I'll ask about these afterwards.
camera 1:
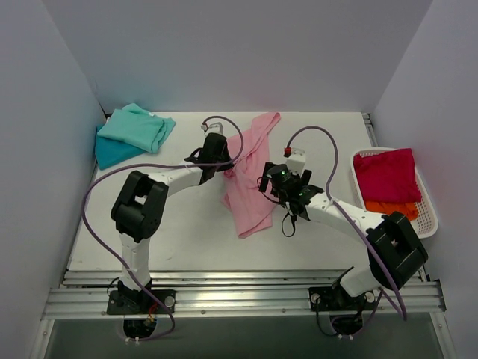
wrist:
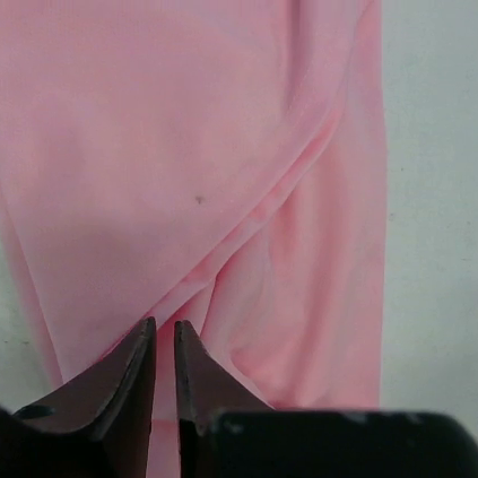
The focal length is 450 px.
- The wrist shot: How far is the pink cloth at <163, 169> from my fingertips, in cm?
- 7.6 centimeters.
